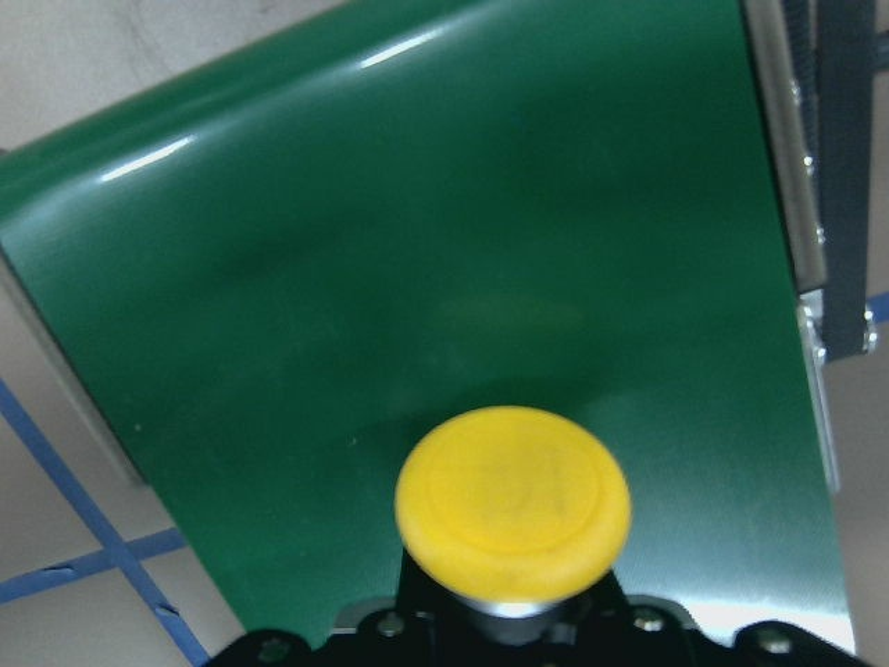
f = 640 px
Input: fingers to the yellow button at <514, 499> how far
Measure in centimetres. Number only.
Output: 4.4
